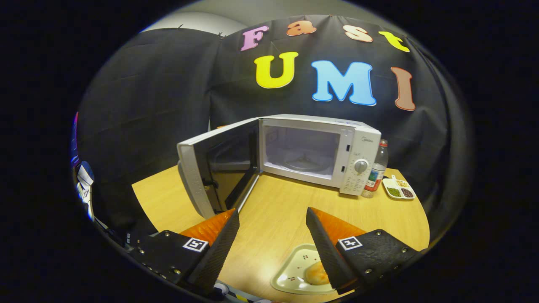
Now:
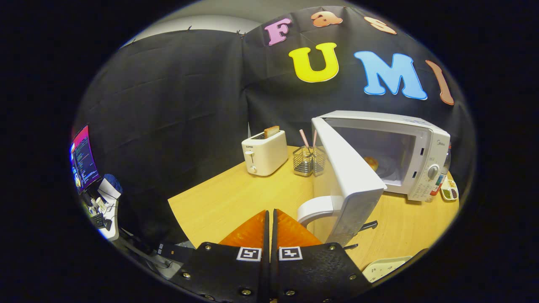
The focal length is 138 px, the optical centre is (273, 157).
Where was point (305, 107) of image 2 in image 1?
[259, 110]
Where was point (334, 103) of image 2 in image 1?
[285, 108]
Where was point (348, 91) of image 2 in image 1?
[298, 97]
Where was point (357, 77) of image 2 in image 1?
[309, 85]
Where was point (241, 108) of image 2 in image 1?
[203, 108]
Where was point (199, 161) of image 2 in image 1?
[161, 154]
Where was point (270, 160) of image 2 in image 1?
hidden
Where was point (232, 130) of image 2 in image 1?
[193, 127]
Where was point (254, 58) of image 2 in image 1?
[225, 61]
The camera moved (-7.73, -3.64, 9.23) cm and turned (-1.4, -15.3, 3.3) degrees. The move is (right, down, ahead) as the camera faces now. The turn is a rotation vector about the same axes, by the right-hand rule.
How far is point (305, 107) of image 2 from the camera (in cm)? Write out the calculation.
Same point in image 1: (259, 110)
Lens distortion: too large to triangulate
Depth ≈ 74.8 cm
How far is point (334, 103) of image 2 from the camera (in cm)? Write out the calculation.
Same point in image 1: (285, 108)
Lens distortion: too large to triangulate
Depth ≈ 63.2 cm
